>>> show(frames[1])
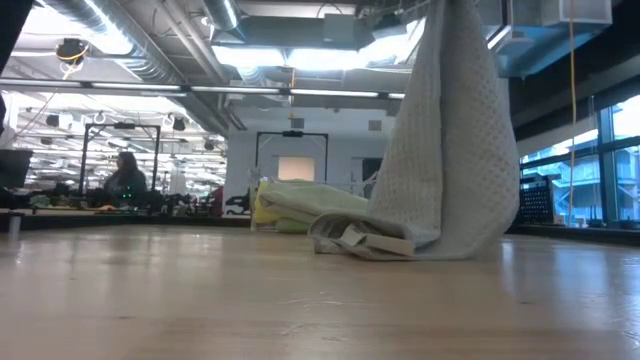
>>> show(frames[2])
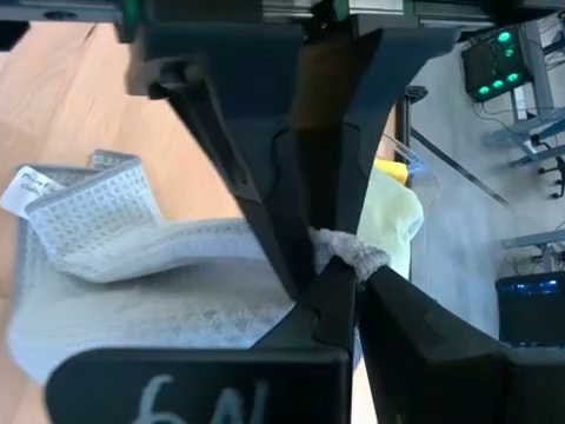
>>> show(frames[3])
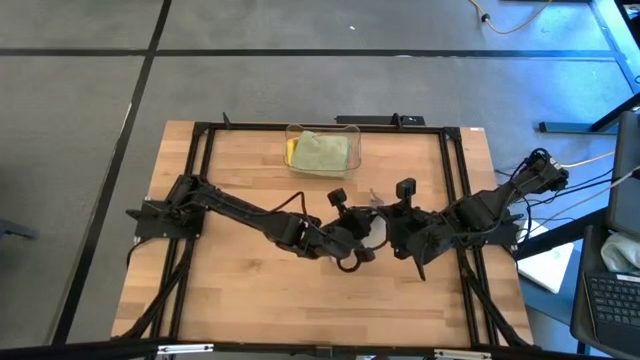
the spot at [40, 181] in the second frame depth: 12.2 inches
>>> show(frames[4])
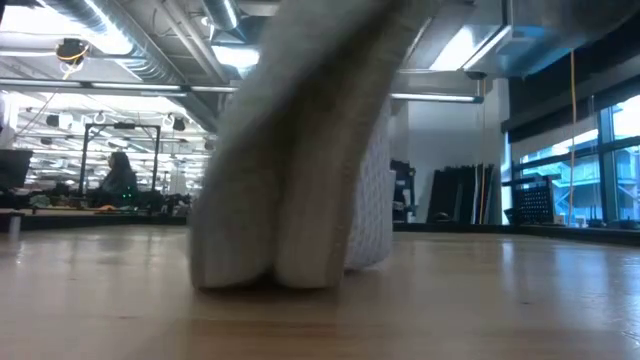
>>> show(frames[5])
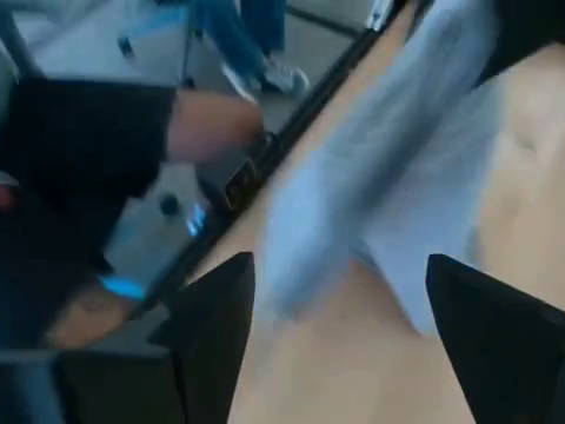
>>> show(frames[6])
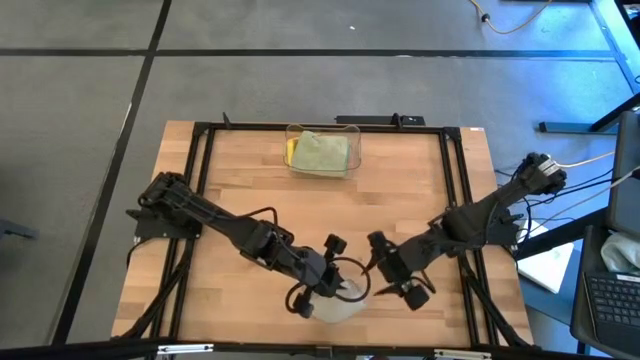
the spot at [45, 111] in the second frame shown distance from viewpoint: 13.2 inches
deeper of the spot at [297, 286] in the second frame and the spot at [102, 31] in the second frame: the spot at [102, 31] in the second frame
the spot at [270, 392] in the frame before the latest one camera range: 12.1 inches
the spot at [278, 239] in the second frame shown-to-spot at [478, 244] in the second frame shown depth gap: 107.7 inches
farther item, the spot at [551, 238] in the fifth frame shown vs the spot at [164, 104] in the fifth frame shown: the spot at [164, 104] in the fifth frame shown
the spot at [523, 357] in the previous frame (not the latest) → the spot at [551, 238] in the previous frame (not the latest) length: 14.1 inches
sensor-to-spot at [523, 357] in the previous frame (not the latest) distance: 2.6 inches
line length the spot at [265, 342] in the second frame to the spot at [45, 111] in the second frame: 13.9 inches
